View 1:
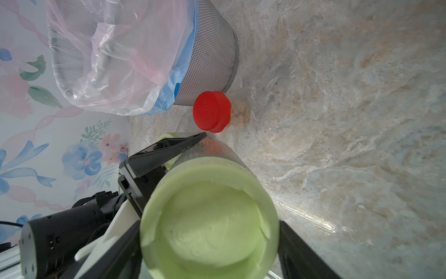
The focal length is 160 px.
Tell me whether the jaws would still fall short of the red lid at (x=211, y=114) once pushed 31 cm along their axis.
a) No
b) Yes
a
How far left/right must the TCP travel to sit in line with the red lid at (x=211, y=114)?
Left 0.6 cm.
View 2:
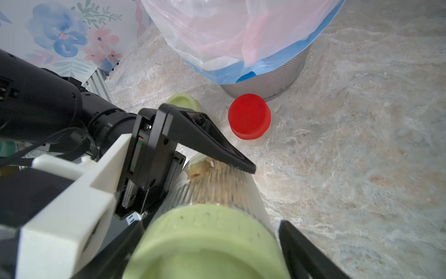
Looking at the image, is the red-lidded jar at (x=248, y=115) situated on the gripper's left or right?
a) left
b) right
b
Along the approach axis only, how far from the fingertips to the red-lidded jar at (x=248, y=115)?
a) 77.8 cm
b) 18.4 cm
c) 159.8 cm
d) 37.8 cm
b
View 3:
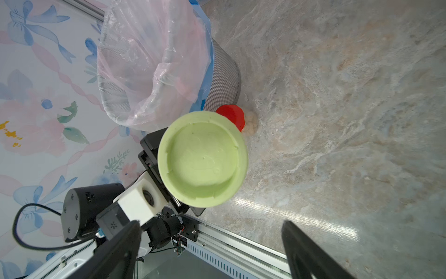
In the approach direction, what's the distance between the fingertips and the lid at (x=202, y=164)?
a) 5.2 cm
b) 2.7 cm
a
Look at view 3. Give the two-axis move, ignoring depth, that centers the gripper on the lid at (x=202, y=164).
Left 1.1 cm / up 0.8 cm.
